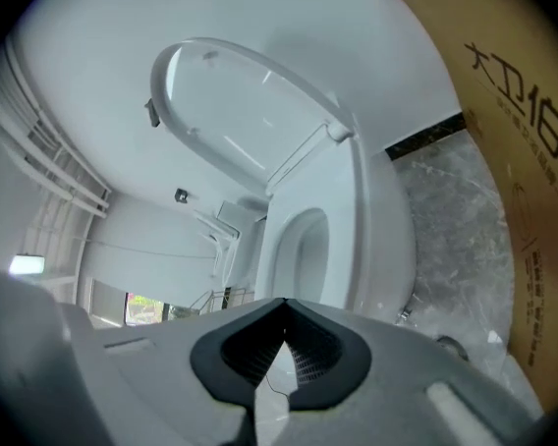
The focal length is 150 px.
### Point to the lid, then give the depth in mm.
[242, 106], 320 millimetres

### Give me the depth of the bowl. A rough figure will do.
roughly 494 millimetres

